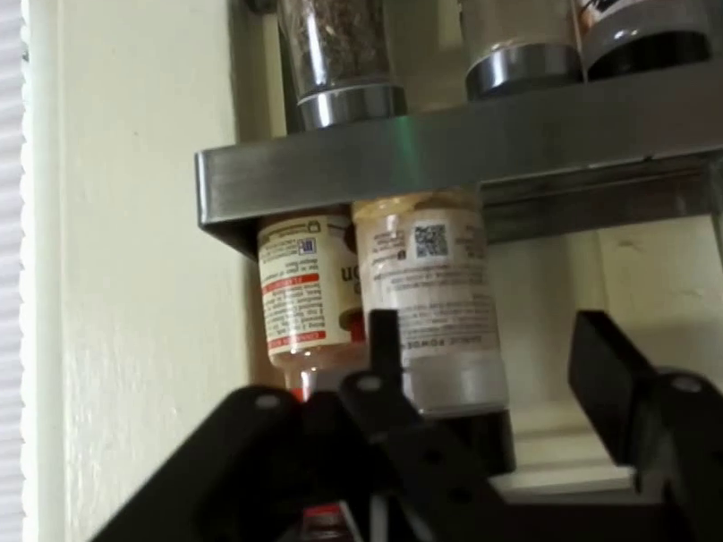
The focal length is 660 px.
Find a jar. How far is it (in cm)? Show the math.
Position in the image: (517, 22)
Edge pixels: (462, 29), (571, 17)
Apparent size = sqrt((571 - 462)^2 + (29 - 17)^2) = 110 px
Actual size ≈ 4.0 cm
Distance = focal length * actual size / apparent size = 660 * 4.0 / 110 = 24.0 cm
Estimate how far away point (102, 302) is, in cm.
28.1
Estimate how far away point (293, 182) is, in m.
0.204
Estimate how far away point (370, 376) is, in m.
0.127
